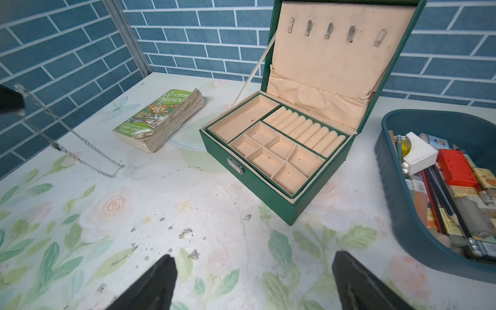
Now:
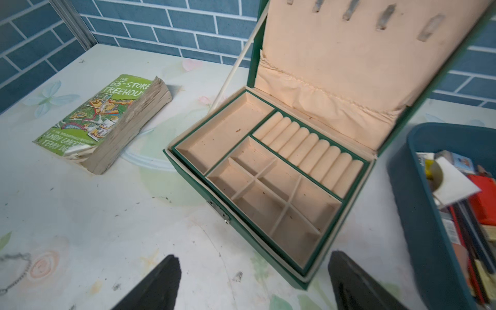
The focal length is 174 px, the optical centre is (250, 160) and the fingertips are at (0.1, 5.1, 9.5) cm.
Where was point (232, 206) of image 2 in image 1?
[245, 161]
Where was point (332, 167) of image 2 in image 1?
[321, 140]
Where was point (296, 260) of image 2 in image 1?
[289, 192]
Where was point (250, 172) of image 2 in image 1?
[259, 143]
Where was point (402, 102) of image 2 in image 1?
[370, 90]
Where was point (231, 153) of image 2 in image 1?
[247, 130]
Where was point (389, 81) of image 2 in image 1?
[359, 76]
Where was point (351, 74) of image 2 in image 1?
[333, 74]
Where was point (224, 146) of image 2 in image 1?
[242, 128]
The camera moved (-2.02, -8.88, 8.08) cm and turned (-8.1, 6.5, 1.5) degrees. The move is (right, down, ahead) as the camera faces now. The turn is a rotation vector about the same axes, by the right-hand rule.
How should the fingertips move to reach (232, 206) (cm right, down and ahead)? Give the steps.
Same point in image 1: (245, 161)
Lens distortion: small
Corrected for the turn = (245, 161) rotated by (8.1, -6.5, -1.5) degrees = (225, 137)
Parallax in y = 137 - 206 = -69 px
Pixels from centre = 137 - 160 = -23 px
Depth = (focal length * move down - pixels from centre * move ahead) / parallax = (174 * (-8.88) - (-23) * 8.08) / (-69) = (-1545.12 - (-185.84)) / (-69) = -1359.28 / (-69) = 19.7 cm
Right of the camera ~ -2.0 cm
Down from the camera ~ 4.9 cm
From the fingertips = (right, down, depth) - fingertips = (-2.0, 4.9, 19.7) - (0.1, 5.1, 9.5) = (-2.1, -0.2, 10.2) cm
Between the fingers? no
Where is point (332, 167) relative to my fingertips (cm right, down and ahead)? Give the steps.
Same point in image 1: (321, 140)
Lens distortion: small
Corrected for the turn = (321, 140) rotated by (8.1, -6.5, -1.5) degrees = (300, 114)
Parallax in y = 114 - 167 = -53 px
Pixels from centre = 114 - 160 = -46 px
Depth = (focal length * move down - pixels from centre * move ahead) / parallax = (174 * (-8.88) - (-46) * 8.08) / (-53) = (-1545.12 - (-371.68)) / (-53) = -1173.44 / (-53) = 22.1 cm
Right of the camera = (x - centre x) * depth / focal length = (332 - 250) * 22.1 / 174 = 10.4 cm
Down from the camera = (y - centre y) * depth / focal length = (167 - 160) * 22.1 / 174 = 0.9 cm
From the fingertips = (right, down, depth) - fingertips = (10.4, 0.9, 22.1) - (0.1, 5.1, 9.5) = (10.3, -4.2, 12.6) cm
Between the fingers? no
